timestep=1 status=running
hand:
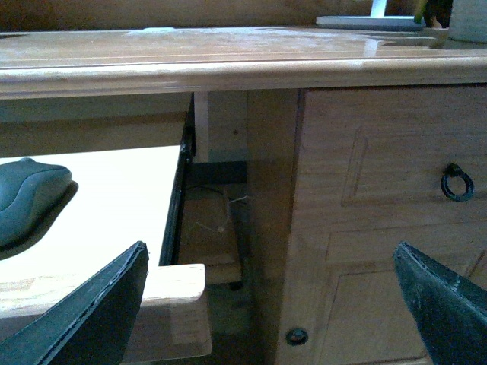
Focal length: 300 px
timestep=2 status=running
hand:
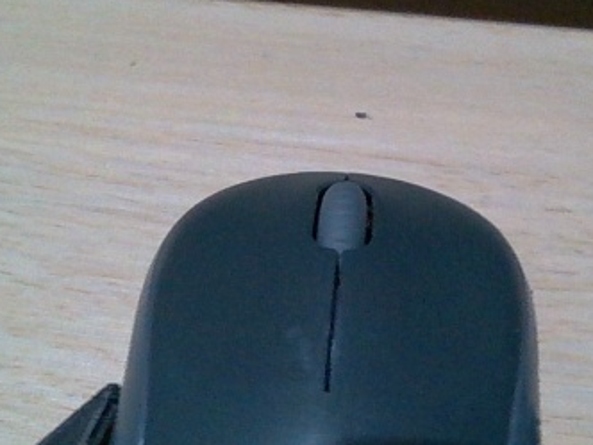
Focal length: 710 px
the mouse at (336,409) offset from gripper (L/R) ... Left by 0.2 in
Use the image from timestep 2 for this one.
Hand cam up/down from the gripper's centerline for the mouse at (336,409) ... Up
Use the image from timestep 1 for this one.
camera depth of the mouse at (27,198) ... 7.7 in
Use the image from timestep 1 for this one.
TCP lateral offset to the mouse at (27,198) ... Left by 5.9 in
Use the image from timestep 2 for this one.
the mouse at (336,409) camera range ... 3.3 in
